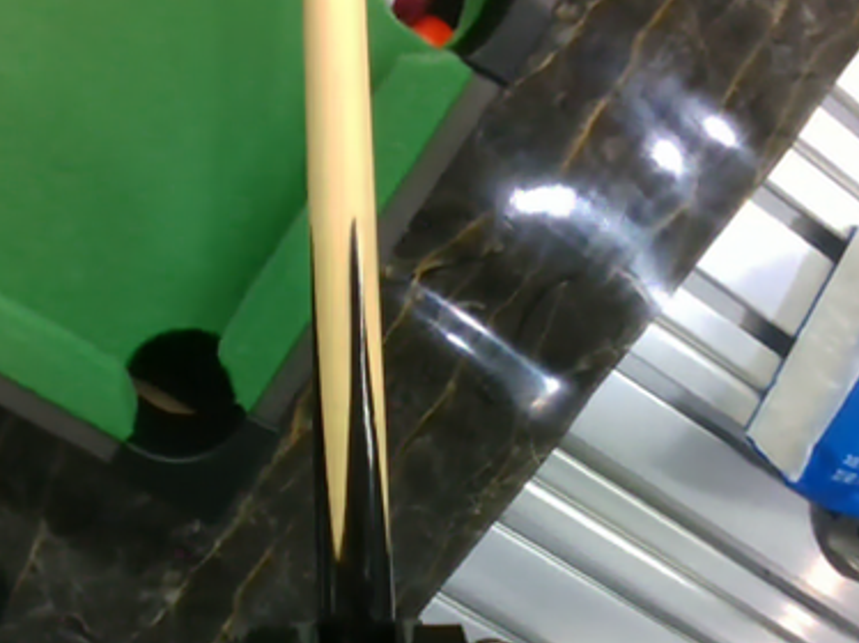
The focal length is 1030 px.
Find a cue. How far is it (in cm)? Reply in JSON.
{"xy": [354, 556], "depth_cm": 16.0}
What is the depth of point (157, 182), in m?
0.30
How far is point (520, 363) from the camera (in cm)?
39.0
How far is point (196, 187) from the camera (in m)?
0.30
